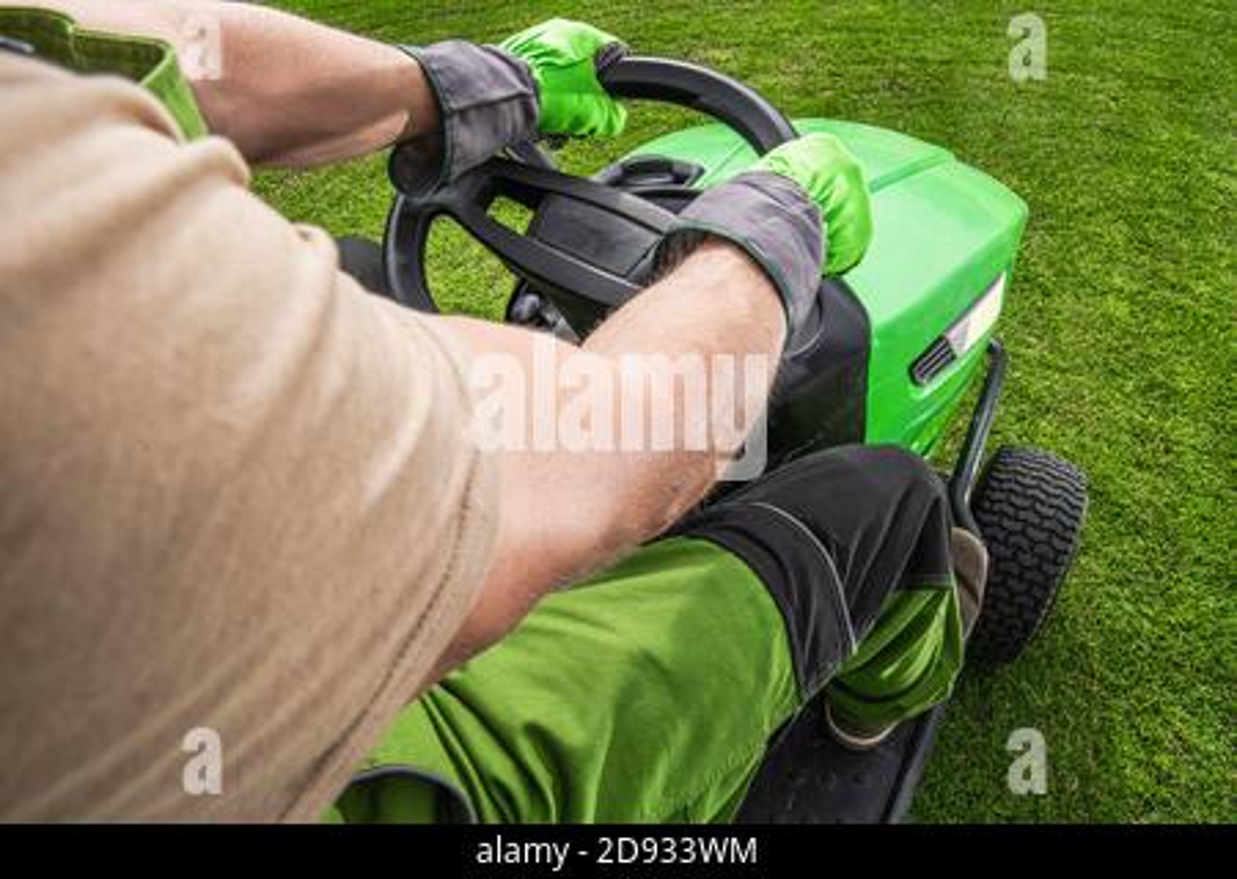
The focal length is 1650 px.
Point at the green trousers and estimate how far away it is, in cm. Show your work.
Location: (652, 696)
Endpoints: (328, 817), (955, 608)
Span in pixels = sqrt((955 - 328)^2 + (817 - 608)^2) = 661 px
Physical span ≈ 49.0 cm
Depth = focal length * physical span / span in pixels = 1650 * 49.0 / 661 = 122.3 cm
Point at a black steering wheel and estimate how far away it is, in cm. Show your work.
Location: (553, 182)
Endpoints: (388, 281), (762, 100)
Span in pixels = sqrt((762 - 388)^2 + (281 - 100)^2) = 415 px
Physical span ≈ 38.0 cm
Depth = focal length * physical span / span in pixels = 1650 * 38.0 / 415 = 151.1 cm
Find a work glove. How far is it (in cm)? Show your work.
Location: (509, 97)
Endpoints: (391, 155), (625, 48)
Span in pixels = sqrt((625 - 391)^2 + (155 - 48)^2) = 257 px
Physical span ≈ 23.8 cm
Depth = focal length * physical span / span in pixels = 1650 * 23.8 / 257 = 152.8 cm
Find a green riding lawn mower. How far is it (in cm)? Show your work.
Location: (828, 366)
Endpoints: (603, 75), (1037, 630)
Span in pixels = sqrt((1037 - 603)^2 + (630 - 75)^2) = 705 px
Physical span ≈ 68.7 cm
Depth = focal length * physical span / span in pixels = 1650 * 68.7 / 705 = 160.8 cm
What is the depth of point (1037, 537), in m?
1.757
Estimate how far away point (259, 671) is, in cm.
91.8
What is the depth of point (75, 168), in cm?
87.1
